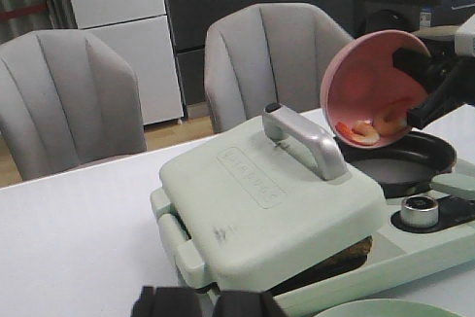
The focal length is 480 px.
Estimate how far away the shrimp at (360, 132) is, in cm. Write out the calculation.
True size: about 5.0 cm
Edges: (338, 132), (378, 132)
Size in pixels = 378 - 338 = 40 px
Depth = focal length * true size / size in pixels = 480 * 5.0 / 40 = 60.0 cm
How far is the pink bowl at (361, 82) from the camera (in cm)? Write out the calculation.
True size: about 11.7 cm
Edges: (321, 86), (425, 91)
Size in pixels = sqrt((425 - 321)^2 + (91 - 86)^2) = 104 px
Depth = focal length * true size / size in pixels = 480 * 11.7 / 104 = 54.0 cm
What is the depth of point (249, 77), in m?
1.399
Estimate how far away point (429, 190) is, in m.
0.512
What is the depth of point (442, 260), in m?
0.450
